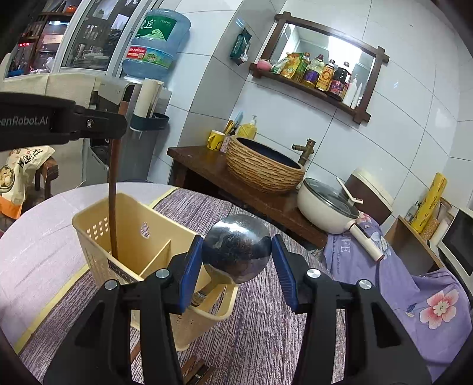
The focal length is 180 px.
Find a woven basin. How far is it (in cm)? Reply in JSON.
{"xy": [258, 165], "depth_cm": 67.2}
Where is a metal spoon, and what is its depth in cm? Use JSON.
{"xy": [237, 243], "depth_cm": 11.3}
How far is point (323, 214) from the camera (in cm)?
59.0
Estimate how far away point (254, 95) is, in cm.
102.2
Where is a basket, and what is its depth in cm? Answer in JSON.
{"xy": [145, 232], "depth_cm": 16.8}
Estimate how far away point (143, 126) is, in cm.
67.7
